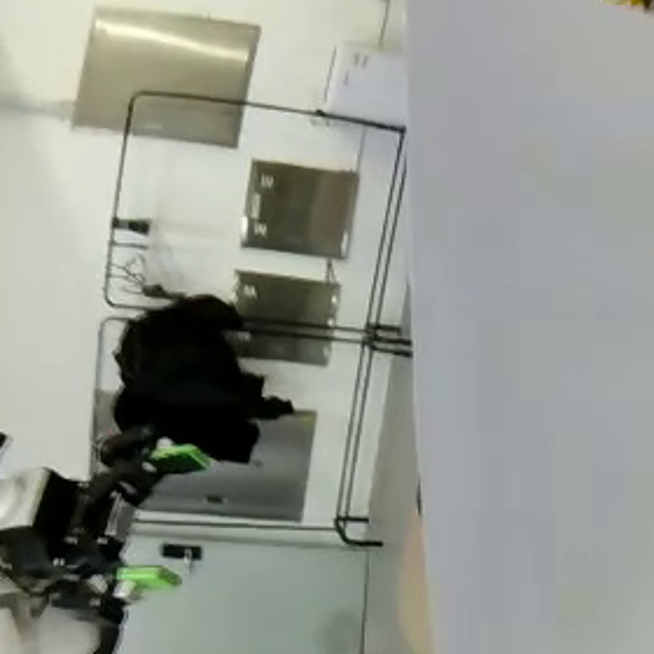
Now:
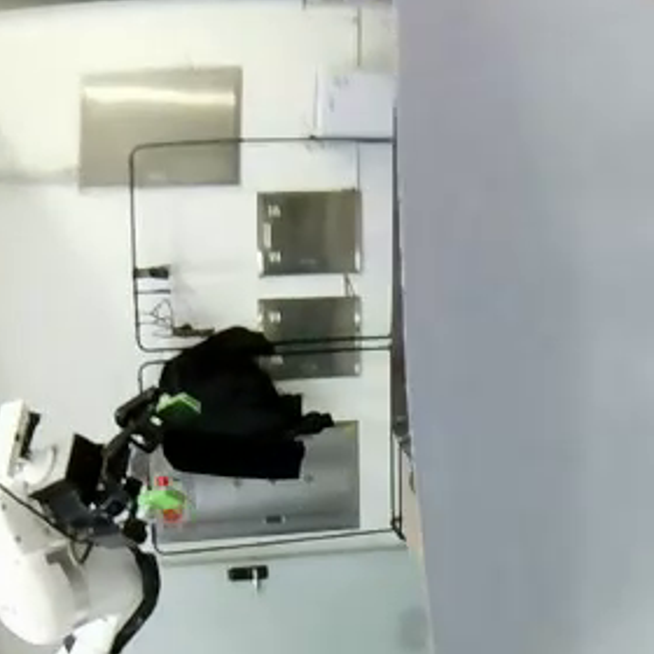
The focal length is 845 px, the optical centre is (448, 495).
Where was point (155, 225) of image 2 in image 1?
[143, 176]
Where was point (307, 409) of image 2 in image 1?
[268, 393]
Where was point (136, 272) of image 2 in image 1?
[115, 221]
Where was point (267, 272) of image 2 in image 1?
[249, 243]
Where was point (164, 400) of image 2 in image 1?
[160, 449]
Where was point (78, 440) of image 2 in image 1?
[51, 478]
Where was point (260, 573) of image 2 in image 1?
[193, 553]
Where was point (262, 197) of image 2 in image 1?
[257, 165]
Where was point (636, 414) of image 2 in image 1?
out of view
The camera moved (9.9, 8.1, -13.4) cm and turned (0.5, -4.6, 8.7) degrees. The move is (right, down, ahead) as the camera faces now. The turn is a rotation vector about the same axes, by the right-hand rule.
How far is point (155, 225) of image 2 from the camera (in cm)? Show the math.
Match in image 1: (143, 176)
Lens distortion: too large to triangulate
Depth ≈ 401.0 cm
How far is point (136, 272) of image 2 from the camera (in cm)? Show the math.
Match in image 1: (115, 221)
Lens distortion: too large to triangulate
Depth ≈ 406.4 cm
